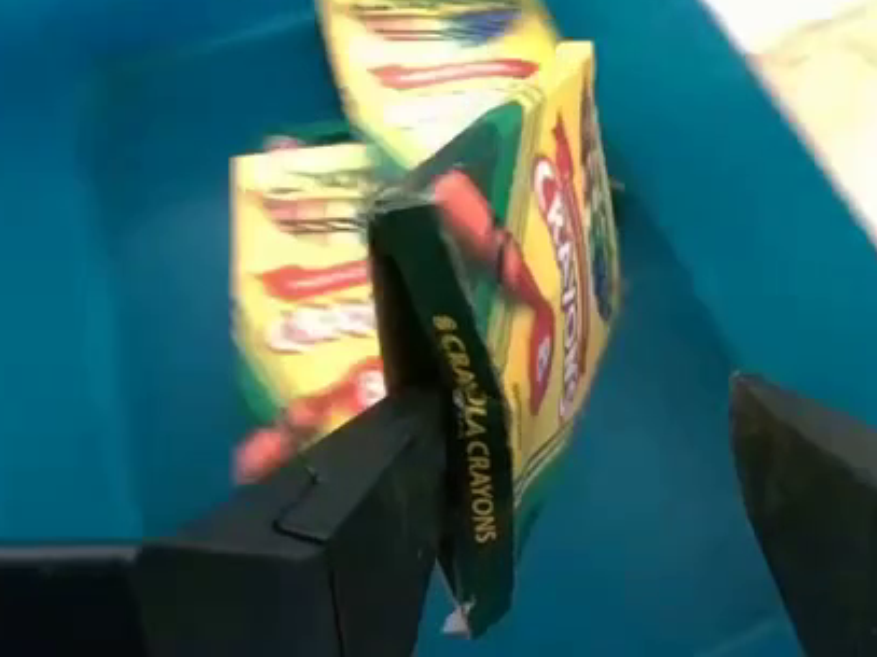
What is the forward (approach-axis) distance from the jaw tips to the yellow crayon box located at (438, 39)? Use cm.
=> About 13.4 cm.
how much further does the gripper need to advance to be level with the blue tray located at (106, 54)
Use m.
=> About 0.144 m.
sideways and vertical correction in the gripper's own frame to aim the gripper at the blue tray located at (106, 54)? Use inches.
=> Left 5.9 in and up 1.8 in.
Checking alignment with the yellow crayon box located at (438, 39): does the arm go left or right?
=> Left.
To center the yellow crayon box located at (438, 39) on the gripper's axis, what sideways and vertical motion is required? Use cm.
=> Left 3.9 cm and up 5.0 cm.
